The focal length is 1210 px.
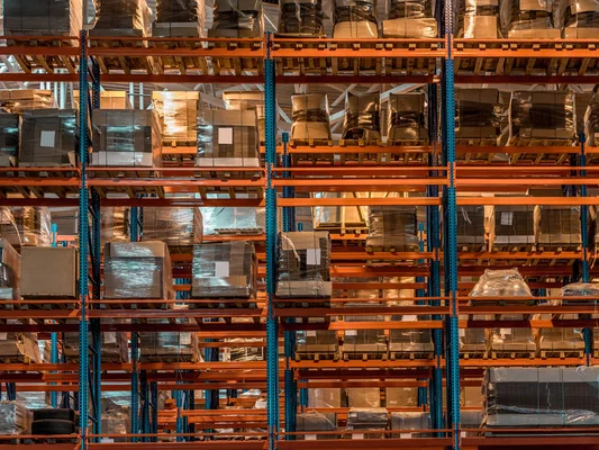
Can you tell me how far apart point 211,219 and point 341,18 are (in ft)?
16.6

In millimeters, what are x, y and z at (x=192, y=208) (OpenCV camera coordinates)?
(-1750, -267, 19845)

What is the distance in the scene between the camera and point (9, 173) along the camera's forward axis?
52.9ft

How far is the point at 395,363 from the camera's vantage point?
62.7 feet

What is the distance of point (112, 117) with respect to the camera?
53.3 feet

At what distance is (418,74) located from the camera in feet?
58.9

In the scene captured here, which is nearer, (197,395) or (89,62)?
(89,62)

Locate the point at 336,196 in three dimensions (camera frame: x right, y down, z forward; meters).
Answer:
(0.69, -0.54, 22.63)

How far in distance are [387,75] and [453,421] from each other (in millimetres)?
5193

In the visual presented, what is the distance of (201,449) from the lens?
49.5 feet

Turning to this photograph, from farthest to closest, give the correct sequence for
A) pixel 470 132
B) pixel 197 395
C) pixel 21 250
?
pixel 197 395 > pixel 470 132 > pixel 21 250

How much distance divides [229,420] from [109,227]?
173 inches

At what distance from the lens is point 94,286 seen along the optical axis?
16476mm

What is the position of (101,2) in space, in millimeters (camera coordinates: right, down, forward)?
(-2734, -3068, 16727)

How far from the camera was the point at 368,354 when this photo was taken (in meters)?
19.7

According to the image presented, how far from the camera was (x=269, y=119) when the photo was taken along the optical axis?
16122 mm

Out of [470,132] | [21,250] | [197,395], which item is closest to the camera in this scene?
[21,250]

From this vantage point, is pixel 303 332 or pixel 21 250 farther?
pixel 303 332

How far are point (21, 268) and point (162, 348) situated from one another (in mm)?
4052

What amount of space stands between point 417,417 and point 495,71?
553cm

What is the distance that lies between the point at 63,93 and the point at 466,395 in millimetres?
11259

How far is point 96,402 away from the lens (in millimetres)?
16242

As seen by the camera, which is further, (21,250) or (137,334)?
(137,334)
